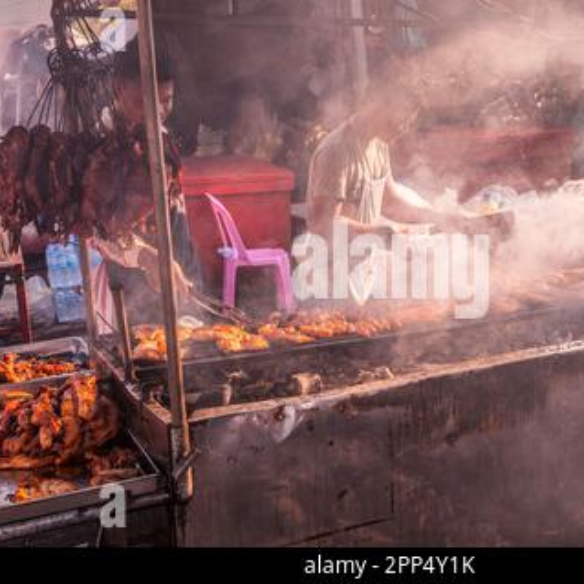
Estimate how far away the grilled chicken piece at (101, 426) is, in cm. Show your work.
Edges: (101, 395), (101, 446)
Real size ≈ 24.2 cm
Size in pixels = 446 − 395 = 51 px
Focal length ≈ 700 px
Distance from the camera = focal length × real size / size in pixels = 700 × 24.2 / 51 = 332.2 cm
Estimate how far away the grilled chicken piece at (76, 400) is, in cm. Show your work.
Edges: (85, 374), (85, 420)
Real size ≈ 22.5 cm
Size in pixels = 420 − 374 = 46 px
Distance from the camera = focal length × real size / size in pixels = 700 × 22.5 / 46 = 342.4 cm
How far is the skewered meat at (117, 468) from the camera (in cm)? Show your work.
Edges: (88, 479), (141, 467)
Real size ≈ 24.1 cm
Size in pixels = √((141 − 88)² + (479 − 467)²) = 54 px
Distance from the camera = focal length × real size / size in pixels = 700 × 24.1 / 54 = 312.4 cm
